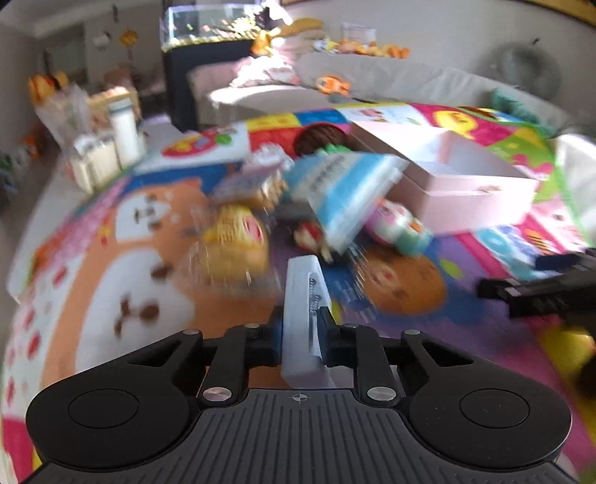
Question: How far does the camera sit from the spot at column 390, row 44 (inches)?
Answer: 52.8 inches

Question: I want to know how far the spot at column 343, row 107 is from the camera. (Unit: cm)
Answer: 57.6 centimeters

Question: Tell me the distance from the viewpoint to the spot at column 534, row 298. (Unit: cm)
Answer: 12.5 centimeters

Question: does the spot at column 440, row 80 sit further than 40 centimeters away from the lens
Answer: Yep

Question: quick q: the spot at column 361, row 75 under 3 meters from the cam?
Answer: Yep

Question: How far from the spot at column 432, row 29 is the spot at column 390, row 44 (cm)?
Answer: 32.8 centimeters

